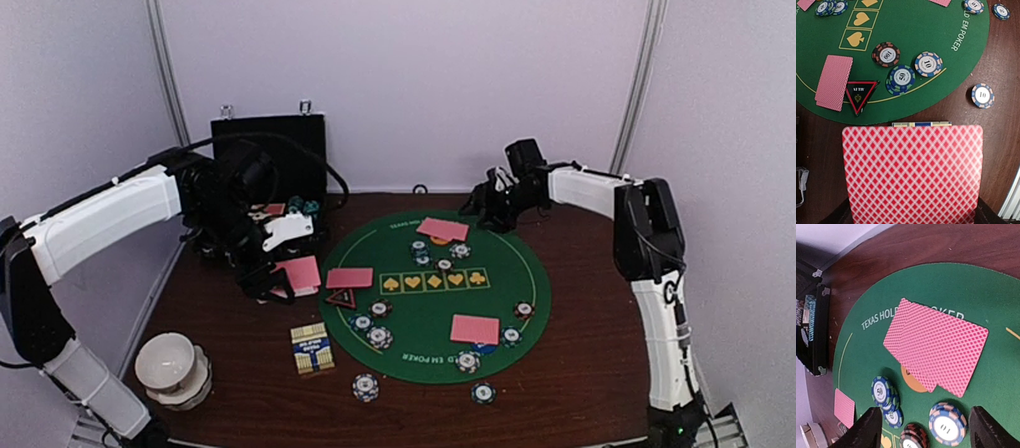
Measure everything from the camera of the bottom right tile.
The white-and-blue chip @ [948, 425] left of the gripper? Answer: No.
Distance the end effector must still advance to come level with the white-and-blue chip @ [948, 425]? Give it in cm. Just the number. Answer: 2.9
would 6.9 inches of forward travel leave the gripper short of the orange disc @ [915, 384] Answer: No.
